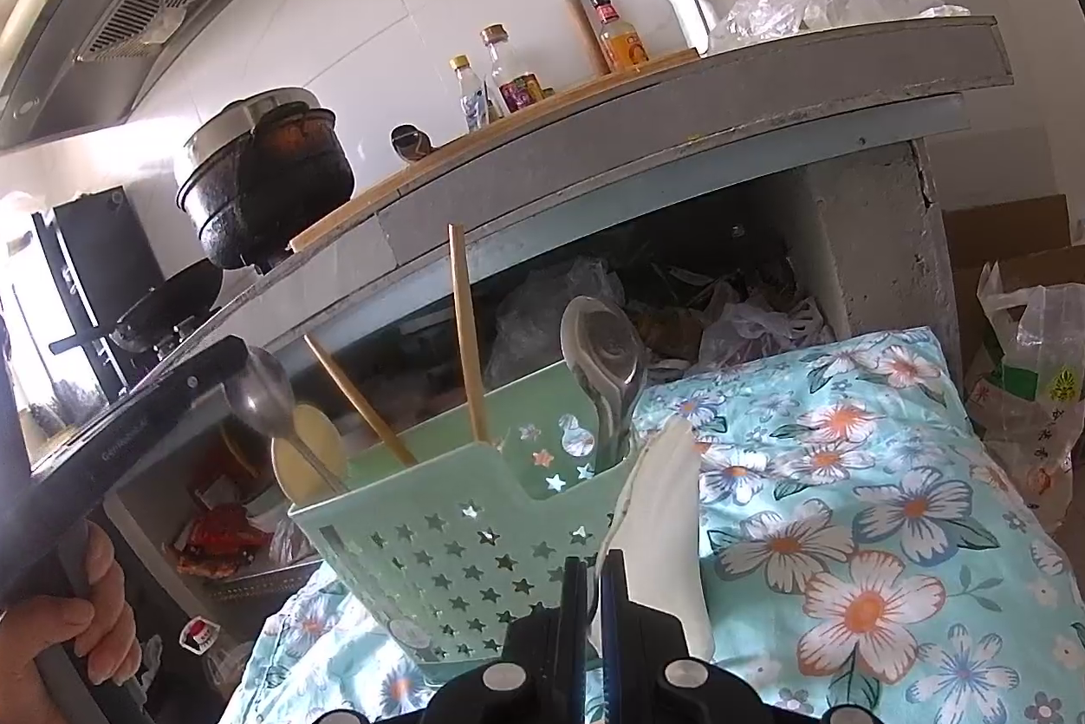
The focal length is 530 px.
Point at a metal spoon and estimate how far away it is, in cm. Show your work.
Pixel: (601, 348)
Opposite edges: (581, 386), (645, 368)
Size in the image = √((645 - 581)² + (386 - 368)²) = 66 px
True size ≈ 3.1 cm
Depth = focal length × true size / size in the image = 530 × 3.1 / 66 = 24.9 cm
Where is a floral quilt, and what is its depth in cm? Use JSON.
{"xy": [876, 567], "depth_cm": 22.7}
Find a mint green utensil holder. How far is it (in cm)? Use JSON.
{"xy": [447, 548], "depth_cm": 23.6}
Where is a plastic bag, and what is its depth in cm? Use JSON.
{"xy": [1025, 403], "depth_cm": 49.6}
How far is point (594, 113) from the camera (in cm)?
37.0
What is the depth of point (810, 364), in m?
0.451
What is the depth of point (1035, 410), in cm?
49.1
